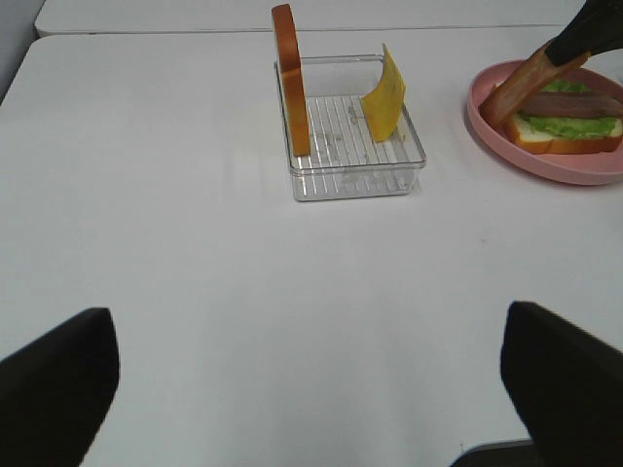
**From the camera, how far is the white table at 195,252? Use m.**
about 0.43 metres

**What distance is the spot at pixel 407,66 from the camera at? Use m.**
about 0.64 metres

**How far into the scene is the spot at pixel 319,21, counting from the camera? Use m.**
about 0.72 metres

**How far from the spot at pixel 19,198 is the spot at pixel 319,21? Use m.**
about 0.47 metres

